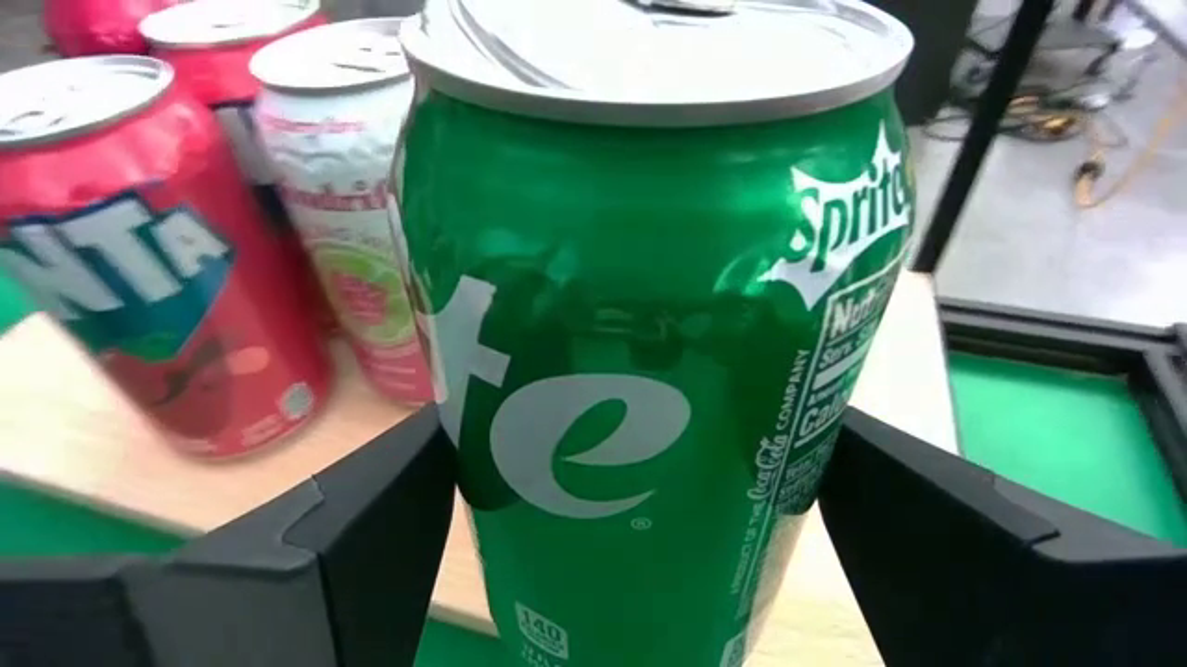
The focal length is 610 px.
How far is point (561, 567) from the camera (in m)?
0.085
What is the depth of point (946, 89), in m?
2.208
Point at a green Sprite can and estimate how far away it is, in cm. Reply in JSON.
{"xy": [653, 184], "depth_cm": 5.7}
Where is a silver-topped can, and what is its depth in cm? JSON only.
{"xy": [331, 108], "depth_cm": 15.2}
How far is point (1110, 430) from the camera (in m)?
0.261
